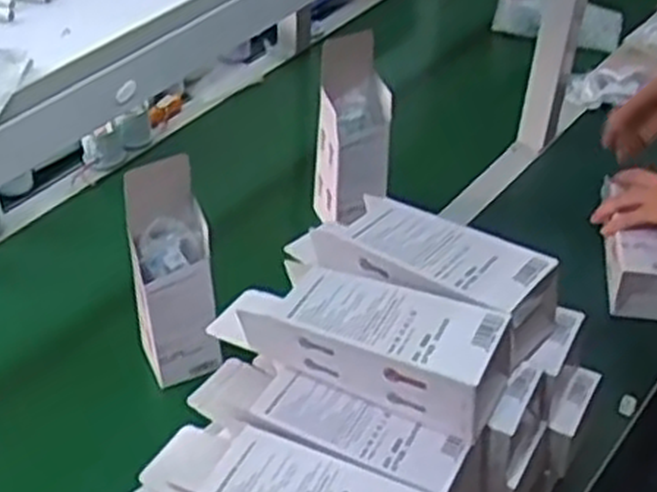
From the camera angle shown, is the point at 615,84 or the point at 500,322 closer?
the point at 500,322

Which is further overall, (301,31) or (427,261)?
(301,31)

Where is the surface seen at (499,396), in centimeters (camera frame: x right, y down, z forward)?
(12.6, 11.1, 68.6)

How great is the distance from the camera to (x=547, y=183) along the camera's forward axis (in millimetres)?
1113

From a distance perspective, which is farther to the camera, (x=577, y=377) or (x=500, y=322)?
(x=577, y=377)

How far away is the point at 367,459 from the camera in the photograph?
0.66 metres

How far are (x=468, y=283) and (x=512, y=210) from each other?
0.50 meters

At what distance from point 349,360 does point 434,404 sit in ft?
0.22

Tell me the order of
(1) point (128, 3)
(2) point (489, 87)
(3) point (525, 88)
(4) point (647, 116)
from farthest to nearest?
(2) point (489, 87) → (3) point (525, 88) → (4) point (647, 116) → (1) point (128, 3)

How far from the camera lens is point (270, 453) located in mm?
656

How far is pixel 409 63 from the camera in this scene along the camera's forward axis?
173.6 cm

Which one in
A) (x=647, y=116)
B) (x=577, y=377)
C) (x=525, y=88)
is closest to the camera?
(x=577, y=377)

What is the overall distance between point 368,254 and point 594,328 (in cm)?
45.1

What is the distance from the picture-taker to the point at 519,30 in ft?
4.27

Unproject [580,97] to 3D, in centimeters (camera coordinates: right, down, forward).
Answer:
(31.8, -18.9, 118.3)

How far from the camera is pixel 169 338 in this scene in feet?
3.00

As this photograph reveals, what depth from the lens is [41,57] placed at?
564 millimetres

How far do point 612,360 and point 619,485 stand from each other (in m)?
0.52

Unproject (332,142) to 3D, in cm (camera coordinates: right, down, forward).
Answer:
(0.4, -11.3, 101.2)

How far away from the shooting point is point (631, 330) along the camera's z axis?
102.3 centimetres

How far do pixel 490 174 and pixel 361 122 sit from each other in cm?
23.0

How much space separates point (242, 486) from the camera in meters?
0.64

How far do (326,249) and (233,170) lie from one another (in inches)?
24.37
